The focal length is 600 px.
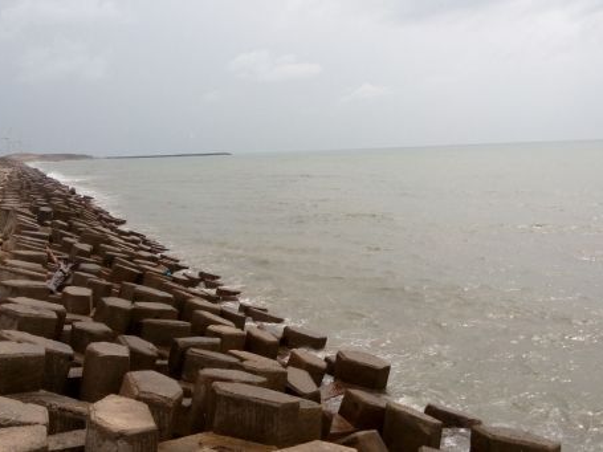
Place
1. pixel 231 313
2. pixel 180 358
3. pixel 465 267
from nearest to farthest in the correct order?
pixel 180 358
pixel 231 313
pixel 465 267

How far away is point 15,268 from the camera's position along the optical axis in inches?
202

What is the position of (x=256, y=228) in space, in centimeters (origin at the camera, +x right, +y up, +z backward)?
(-132, -8, -1744)

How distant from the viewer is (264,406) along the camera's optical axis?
287 cm

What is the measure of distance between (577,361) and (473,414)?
2016mm

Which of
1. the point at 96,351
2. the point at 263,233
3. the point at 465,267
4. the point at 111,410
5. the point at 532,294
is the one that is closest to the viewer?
the point at 111,410

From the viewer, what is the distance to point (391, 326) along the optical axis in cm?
731

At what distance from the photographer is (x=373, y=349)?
6.43m

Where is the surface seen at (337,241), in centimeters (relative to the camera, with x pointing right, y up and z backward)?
(89, -40, -1498)

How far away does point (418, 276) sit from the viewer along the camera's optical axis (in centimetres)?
1068

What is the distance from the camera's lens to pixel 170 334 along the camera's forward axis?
459 cm

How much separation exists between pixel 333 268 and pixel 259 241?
3.84 m

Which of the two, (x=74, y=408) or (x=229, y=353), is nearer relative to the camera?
(x=74, y=408)

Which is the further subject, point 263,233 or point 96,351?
point 263,233

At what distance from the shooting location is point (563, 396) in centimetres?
532

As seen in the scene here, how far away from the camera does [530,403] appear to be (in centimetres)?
515

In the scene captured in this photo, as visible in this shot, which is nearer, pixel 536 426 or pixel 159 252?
pixel 536 426

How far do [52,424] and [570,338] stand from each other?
612 cm

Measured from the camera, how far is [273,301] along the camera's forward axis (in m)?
8.63

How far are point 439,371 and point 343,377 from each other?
1209 millimetres

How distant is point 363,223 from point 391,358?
1321cm

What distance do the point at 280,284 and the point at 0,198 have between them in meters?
11.8

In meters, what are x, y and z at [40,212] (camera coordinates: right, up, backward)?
(-5.34, 0.27, -11.99)
